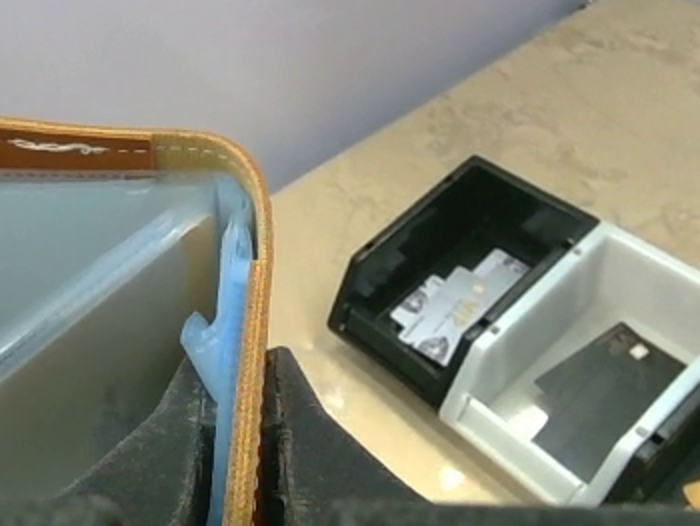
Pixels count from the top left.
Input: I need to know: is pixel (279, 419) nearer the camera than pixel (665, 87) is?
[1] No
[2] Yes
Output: [2]
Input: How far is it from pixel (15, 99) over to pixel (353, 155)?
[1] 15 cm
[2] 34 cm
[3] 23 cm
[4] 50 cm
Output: [2]
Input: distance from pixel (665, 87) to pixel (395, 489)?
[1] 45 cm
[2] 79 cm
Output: [2]
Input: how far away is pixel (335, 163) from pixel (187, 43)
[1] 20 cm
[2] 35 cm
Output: [1]
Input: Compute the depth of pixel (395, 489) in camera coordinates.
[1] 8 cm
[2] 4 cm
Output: [1]
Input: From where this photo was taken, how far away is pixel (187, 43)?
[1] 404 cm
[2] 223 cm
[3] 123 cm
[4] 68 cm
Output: [4]
